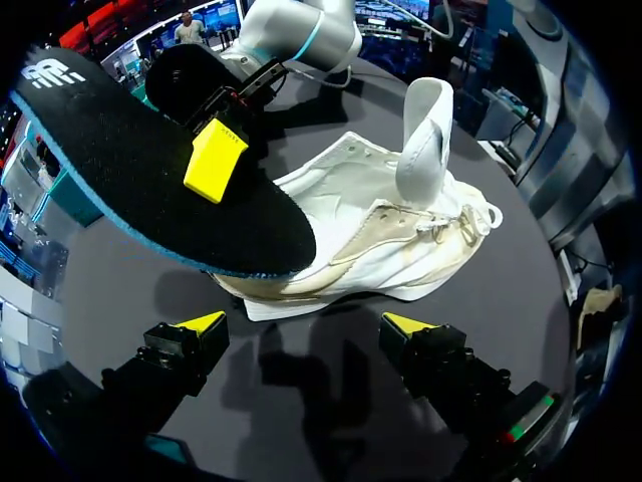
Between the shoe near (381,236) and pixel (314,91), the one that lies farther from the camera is pixel (314,91).
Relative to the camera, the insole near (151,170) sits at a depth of 65 millimeters.
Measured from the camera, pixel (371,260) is 126 millimeters away.
